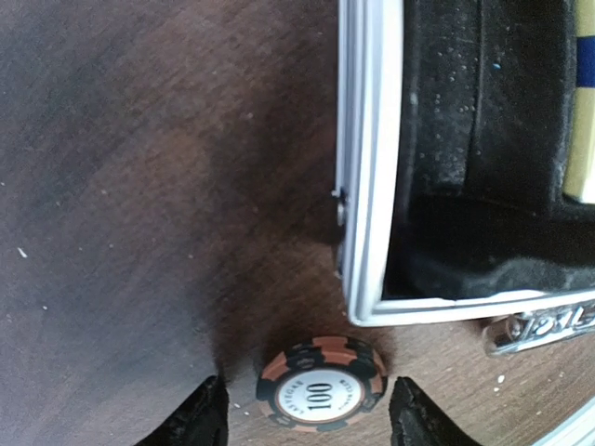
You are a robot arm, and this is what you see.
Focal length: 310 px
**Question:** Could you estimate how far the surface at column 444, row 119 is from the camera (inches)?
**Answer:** 2.5in

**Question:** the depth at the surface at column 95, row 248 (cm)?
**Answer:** 7.7cm

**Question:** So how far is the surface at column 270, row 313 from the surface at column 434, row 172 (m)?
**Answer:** 0.058m

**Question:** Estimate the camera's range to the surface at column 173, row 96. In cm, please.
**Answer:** 6.4cm

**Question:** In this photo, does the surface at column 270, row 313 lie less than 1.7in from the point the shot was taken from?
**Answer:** no

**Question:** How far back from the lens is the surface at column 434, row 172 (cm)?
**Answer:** 6.9cm

